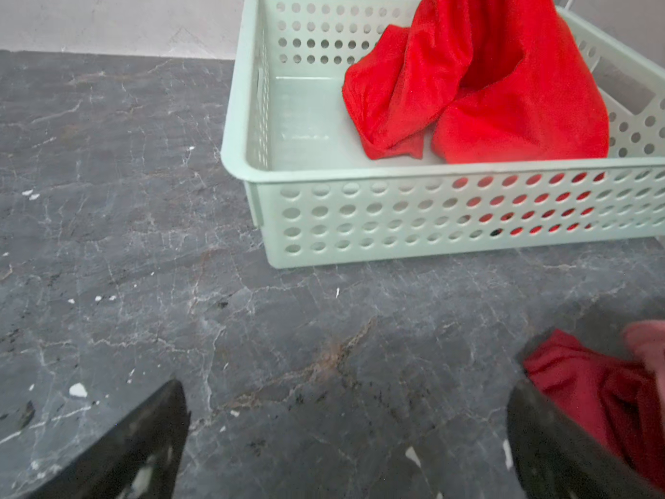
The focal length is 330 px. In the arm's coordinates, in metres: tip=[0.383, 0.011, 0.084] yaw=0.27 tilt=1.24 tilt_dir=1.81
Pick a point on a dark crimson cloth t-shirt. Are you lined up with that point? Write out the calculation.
Dark crimson cloth t-shirt: at (578, 386)
Going straight down, the gripper lands at: (331, 452)
Offset right in the picture ≈ 0.119 m
Offset up in the picture ≈ 0.023 m
Picture right, in the arm's axes = (cos(yaw), sin(yaw)) = (cos(0.27), sin(0.27)) = (0.964, 0.267)
Picture up, in the arm's axes = (-sin(yaw), cos(yaw)) = (-0.267, 0.964)
Move = offset right * picture right + offset up * picture up = 0.119 * (0.964, 0.267) + 0.023 * (-0.267, 0.964) = (0.109, 0.054) m
Target = tip + move = (0.383, 0.011) + (0.109, 0.054) = (0.492, 0.065) m
Length of the move = sqrt(0.109^2 + 0.054^2) = 0.122 m
Lined up (within 0.02 m)? 0.122 >= 0.02, so no
